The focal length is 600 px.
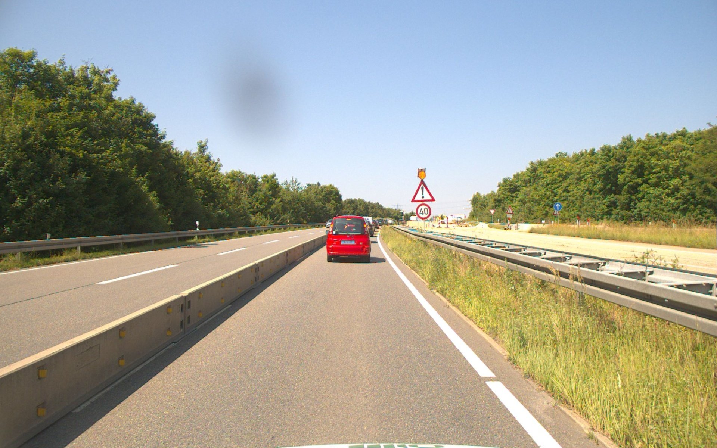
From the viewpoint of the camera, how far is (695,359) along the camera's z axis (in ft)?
16.9

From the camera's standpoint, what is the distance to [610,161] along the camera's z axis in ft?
225

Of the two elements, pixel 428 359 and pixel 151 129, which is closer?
pixel 428 359

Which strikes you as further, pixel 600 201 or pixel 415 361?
pixel 600 201

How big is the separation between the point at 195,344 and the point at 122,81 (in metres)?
29.0

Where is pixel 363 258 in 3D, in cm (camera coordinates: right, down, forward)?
(-2, 132, 2218)

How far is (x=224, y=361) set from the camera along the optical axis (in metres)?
6.66

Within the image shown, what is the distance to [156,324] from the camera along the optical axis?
6.73m

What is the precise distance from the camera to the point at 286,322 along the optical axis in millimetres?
9055

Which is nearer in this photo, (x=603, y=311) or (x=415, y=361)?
(x=415, y=361)

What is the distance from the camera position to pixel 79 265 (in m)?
19.9

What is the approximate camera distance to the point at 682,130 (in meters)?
71.8

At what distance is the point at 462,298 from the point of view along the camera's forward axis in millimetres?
10415

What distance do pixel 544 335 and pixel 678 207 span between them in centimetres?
6305

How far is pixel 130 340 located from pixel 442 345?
3649 millimetres

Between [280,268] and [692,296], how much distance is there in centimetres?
1306

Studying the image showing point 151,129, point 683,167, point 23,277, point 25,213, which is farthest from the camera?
point 683,167

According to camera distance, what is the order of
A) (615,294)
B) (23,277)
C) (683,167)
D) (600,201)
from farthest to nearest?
(600,201)
(683,167)
(23,277)
(615,294)

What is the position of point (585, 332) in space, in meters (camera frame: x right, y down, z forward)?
(2.39, 1.15, 6.53)

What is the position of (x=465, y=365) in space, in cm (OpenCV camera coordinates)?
(110, 151, 656)

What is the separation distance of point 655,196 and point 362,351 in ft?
207

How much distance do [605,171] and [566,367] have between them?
69142mm

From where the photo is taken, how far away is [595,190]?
76118mm
